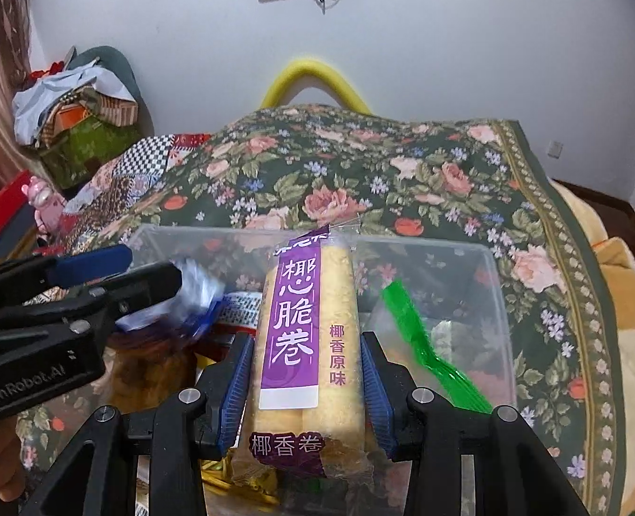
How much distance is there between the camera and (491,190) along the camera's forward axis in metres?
0.31

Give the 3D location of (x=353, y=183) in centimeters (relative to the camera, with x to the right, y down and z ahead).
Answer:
(4.0, -8.2, 31.4)

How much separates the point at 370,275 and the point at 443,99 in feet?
4.11

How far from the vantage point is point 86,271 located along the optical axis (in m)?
0.13

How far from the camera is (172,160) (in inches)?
28.68

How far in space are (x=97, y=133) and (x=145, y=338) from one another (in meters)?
1.45

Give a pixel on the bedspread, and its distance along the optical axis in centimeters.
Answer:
(406, 179), 32.8 centimeters

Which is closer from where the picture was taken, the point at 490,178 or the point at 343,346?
the point at 343,346

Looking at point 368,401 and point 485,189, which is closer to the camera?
point 368,401

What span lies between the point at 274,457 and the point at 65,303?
90mm

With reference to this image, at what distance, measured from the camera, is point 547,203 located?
269mm

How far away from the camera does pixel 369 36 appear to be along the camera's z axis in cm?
92.3

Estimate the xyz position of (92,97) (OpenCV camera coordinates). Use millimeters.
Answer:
(-1028, -768, 900)

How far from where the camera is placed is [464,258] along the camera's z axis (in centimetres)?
15.6

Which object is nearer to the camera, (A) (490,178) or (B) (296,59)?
(A) (490,178)

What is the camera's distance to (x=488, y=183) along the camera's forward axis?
0.32 metres

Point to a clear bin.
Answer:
[496, 288]

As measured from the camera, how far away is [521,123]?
1.03m

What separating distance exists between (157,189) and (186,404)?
0.41 meters
